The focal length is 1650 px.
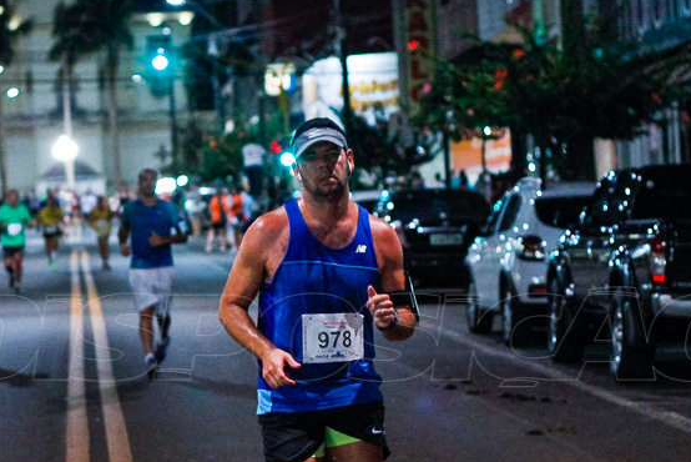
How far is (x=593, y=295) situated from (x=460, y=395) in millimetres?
2255

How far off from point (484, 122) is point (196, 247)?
24.5 metres

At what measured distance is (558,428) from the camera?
12.1 meters

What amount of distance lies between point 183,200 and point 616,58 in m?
39.2

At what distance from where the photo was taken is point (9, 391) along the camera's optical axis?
1499 centimetres

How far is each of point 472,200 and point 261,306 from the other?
71.9 ft

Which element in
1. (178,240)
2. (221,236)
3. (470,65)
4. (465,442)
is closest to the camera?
(465,442)

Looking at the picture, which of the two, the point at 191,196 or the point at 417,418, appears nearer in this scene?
the point at 417,418

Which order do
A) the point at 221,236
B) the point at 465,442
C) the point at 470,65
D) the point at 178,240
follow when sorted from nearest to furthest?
the point at 465,442 < the point at 178,240 < the point at 470,65 < the point at 221,236

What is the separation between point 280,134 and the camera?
67485mm

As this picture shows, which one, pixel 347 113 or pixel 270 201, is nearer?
pixel 347 113

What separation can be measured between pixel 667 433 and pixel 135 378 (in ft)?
19.7

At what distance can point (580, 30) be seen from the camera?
30.1 metres

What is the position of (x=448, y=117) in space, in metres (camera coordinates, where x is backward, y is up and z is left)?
(-35.29, 2.39, -2.17)

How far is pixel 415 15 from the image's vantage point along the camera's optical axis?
55.3m

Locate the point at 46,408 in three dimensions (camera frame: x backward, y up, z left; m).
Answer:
(-13.72, -1.49, 2.50)

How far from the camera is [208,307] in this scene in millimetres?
24870

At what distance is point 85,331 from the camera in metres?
21.1

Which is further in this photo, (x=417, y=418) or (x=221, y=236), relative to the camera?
(x=221, y=236)

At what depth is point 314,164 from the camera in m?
5.64

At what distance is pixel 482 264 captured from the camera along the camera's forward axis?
20.4 meters

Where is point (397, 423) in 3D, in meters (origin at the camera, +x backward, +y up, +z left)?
(-12.54, -1.46, -0.39)

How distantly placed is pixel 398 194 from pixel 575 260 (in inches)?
439
